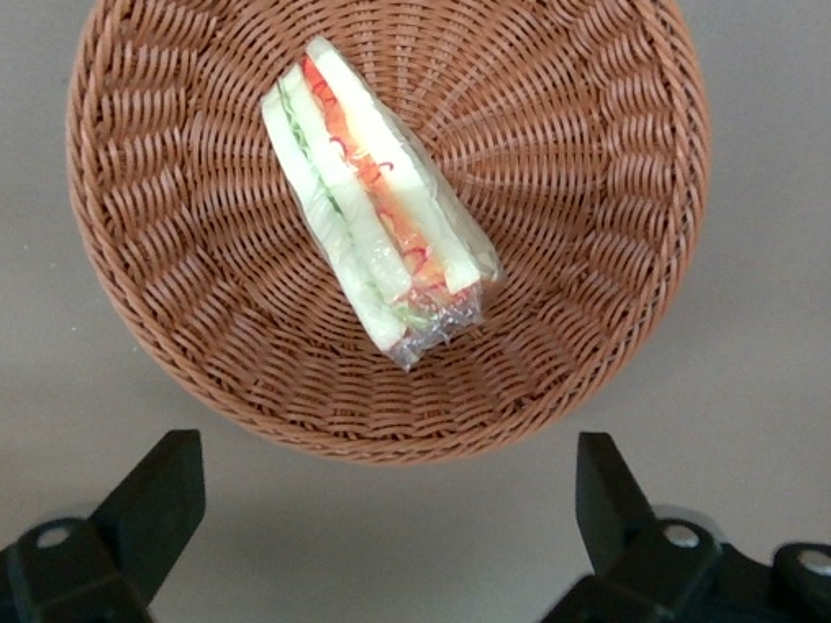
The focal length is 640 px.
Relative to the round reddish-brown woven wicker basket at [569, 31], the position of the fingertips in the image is lower.
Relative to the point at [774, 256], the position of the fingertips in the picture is lower.
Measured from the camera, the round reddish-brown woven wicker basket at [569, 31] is 31.2 cm away.
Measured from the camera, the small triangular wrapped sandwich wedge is 24.2 cm away.
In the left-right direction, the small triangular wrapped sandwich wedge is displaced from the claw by 1.2 cm left.
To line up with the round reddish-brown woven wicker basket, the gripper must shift right.
